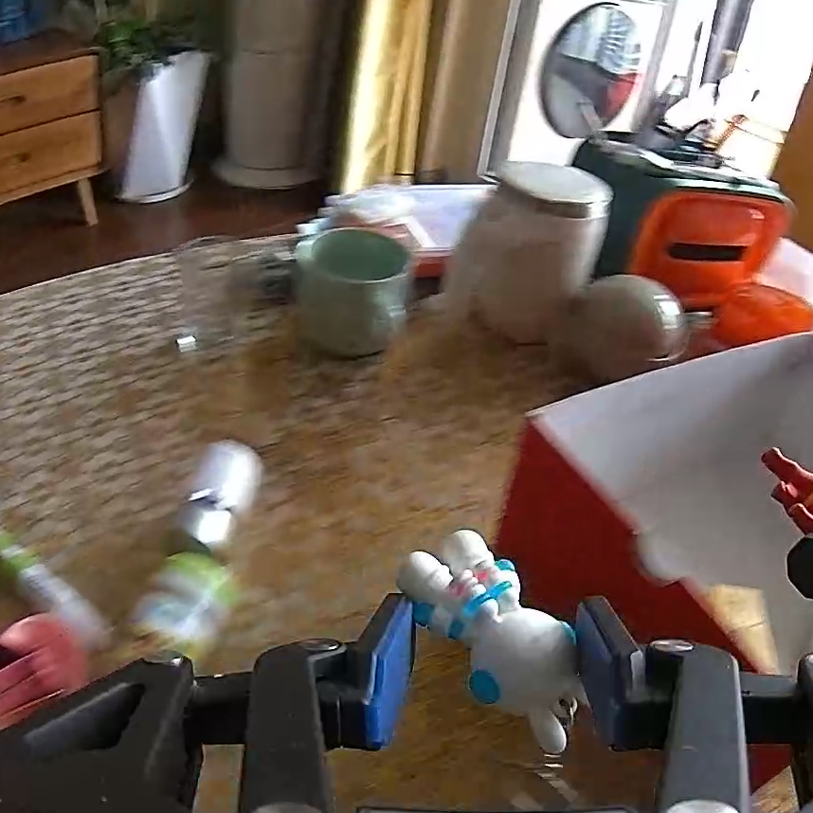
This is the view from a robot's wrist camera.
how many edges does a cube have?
12 edges

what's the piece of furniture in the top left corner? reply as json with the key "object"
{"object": "wooden drawer cabinet"}

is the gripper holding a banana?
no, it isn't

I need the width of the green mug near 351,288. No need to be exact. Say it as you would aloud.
three inches

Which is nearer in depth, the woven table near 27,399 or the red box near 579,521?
the red box

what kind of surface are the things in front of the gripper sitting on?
a table with a woven-look top

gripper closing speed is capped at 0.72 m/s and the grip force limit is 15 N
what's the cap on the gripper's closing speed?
0.72 m/s

